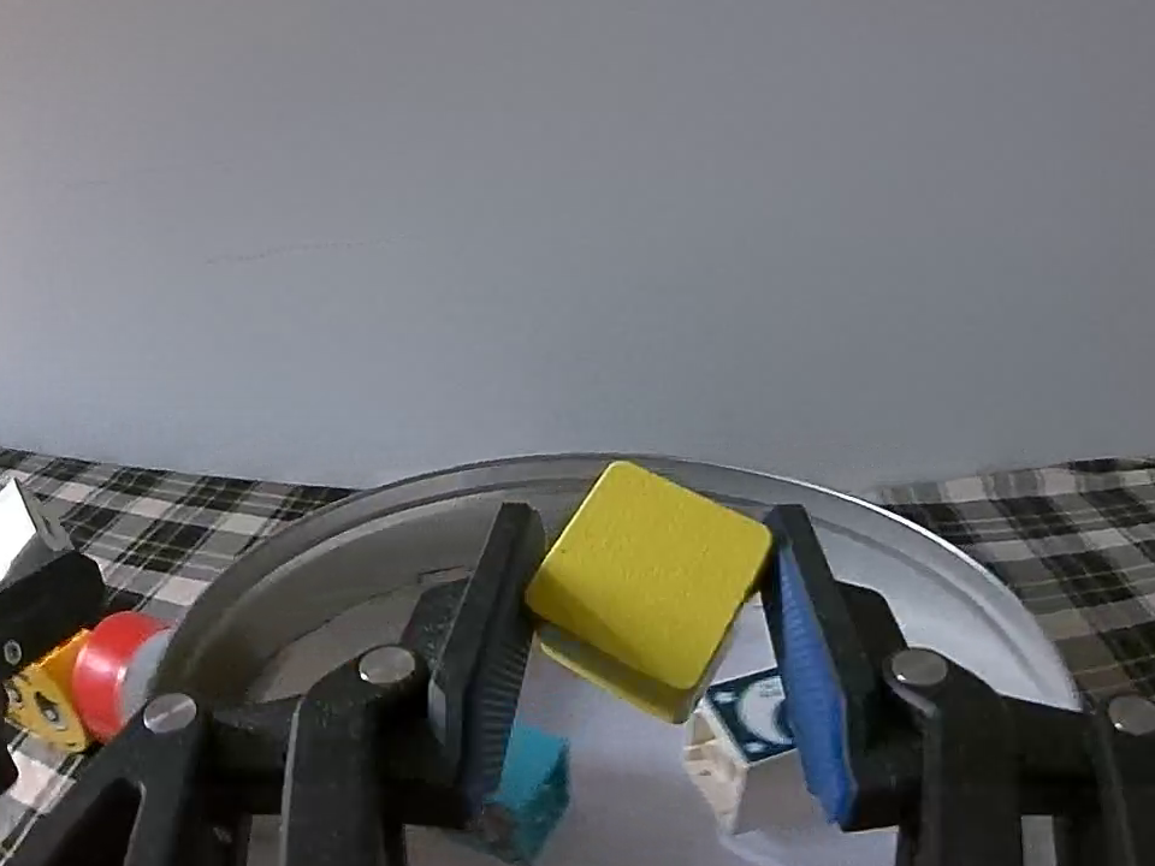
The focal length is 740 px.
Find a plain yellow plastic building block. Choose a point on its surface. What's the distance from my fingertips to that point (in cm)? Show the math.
Where the fingertips would meet: at (649, 536), depth ~ 12.9 cm
Plain yellow plastic building block: at (640, 588), depth ~ 9.7 cm
Ahead = object depth - fingertip depth = 9.7 - 12.9 = -3.2 cm
Right of the fingertips ~ -0.2 cm
Down from the fingertips ~ -0.1 cm
Total distance = sqrt(ahead**2 + right**2 + down**2) = sqrt((-3.2)**2 + (-0.2)**2 + (-0.1)**2) = 3.2 cm
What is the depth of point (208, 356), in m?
0.386
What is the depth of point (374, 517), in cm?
26.8
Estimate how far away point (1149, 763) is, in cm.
5.4
